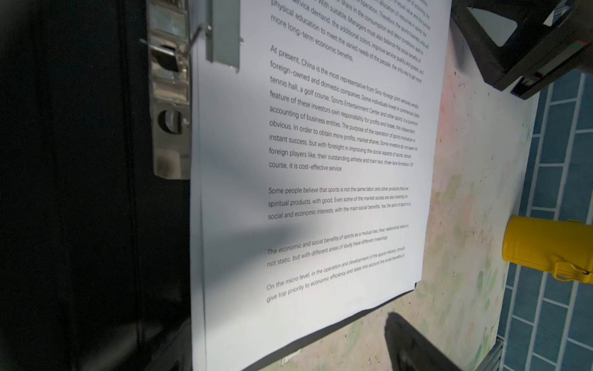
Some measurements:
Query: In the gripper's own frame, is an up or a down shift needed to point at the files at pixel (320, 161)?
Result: up
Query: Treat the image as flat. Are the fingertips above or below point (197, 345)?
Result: above
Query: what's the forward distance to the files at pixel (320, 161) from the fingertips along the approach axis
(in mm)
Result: 60
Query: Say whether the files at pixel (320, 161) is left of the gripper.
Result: no
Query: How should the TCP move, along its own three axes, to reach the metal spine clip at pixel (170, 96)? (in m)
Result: left by 0.044, up by 0.086, forward by 0.027
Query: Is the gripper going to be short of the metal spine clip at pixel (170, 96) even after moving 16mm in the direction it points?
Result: yes
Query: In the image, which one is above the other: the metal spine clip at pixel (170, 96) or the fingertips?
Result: the metal spine clip at pixel (170, 96)
